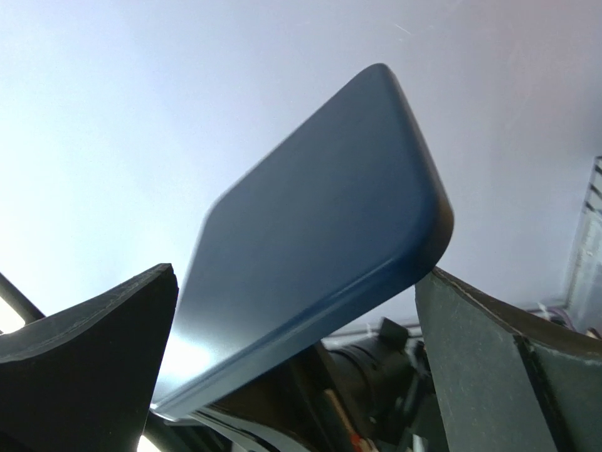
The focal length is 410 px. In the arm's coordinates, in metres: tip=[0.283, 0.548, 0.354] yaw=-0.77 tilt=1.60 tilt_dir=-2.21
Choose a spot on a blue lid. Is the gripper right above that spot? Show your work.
Blue lid: at (327, 234)
Spot straight below the gripper: (297, 270)
Error right in the image: about -0.002 m
Error up in the image: about -0.012 m (measured parallel to the ground, though from here the point appears above the landing spot)
Image right, in the arm's axes = (cos(yaw), sin(yaw)) = (cos(-0.77), sin(-0.77)) = (0.718, -0.696)
Image up, in the arm's axes = (-sin(yaw), cos(yaw)) = (0.696, 0.718)
Move = error right * image right + error up * image up = -0.002 * (0.718, -0.696) + (-0.012) * (0.696, 0.718) = (-0.010, -0.007) m
Goal = tip + move = (0.283, 0.548) + (-0.010, -0.007) = (0.273, 0.541) m
Distance to move = sqrt((-0.010)^2 + (-0.007)^2) = 0.012 m
Lined up (within 0.02 m)? 0.012 < 0.02, so yes
